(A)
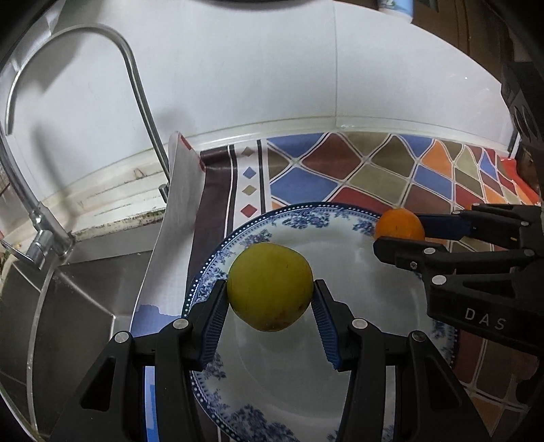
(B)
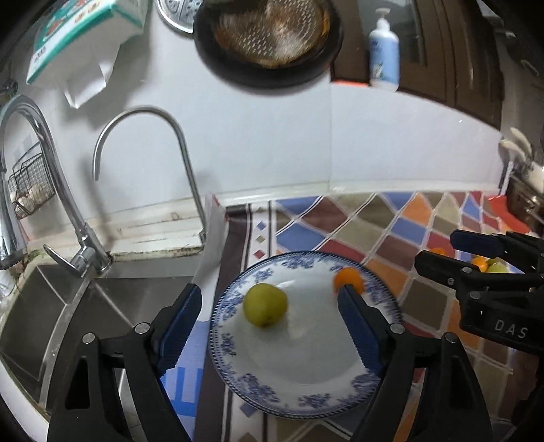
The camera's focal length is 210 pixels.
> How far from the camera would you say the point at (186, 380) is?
about 18.0cm
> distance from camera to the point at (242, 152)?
about 33.5cm
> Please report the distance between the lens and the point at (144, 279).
about 31.7cm
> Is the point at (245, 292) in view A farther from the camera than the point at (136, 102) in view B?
no
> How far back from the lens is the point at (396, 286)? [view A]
about 14.3cm
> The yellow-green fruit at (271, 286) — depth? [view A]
about 9.6cm
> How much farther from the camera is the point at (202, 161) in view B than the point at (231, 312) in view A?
19.5cm
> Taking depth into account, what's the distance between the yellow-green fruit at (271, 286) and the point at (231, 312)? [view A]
about 6.4cm
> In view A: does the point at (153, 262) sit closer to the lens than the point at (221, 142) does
yes
